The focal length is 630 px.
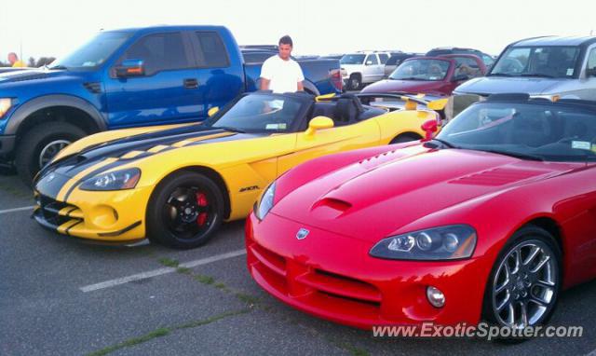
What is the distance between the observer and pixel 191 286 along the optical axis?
4.21m

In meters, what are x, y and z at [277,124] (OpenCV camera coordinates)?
(-0.19, -0.49, 5.77)

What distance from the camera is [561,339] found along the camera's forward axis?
11.3 ft

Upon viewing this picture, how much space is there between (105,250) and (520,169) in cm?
317

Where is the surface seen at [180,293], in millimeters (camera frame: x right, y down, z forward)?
(-772, 754, 4102)

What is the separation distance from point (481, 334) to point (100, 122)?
5.24 meters

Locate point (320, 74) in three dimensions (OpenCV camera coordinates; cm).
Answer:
(34, -157, 945)

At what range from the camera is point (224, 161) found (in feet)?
16.8

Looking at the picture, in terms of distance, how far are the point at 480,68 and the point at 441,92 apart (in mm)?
1871

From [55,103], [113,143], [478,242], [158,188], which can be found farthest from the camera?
[55,103]

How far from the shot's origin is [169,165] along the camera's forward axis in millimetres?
4805

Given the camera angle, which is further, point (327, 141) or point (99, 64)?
point (99, 64)

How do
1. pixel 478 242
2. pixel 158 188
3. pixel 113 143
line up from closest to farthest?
pixel 478 242
pixel 158 188
pixel 113 143

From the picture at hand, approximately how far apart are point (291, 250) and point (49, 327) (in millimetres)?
1467

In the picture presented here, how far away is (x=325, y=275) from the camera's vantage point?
130 inches

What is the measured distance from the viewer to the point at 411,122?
6543mm

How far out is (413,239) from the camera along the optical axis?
319cm

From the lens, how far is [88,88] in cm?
709

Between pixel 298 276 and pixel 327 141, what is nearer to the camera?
pixel 298 276

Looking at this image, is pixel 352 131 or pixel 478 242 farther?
pixel 352 131

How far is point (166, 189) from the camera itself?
4.79 meters

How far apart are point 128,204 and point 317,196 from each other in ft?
5.13

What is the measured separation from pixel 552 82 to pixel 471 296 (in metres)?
6.65
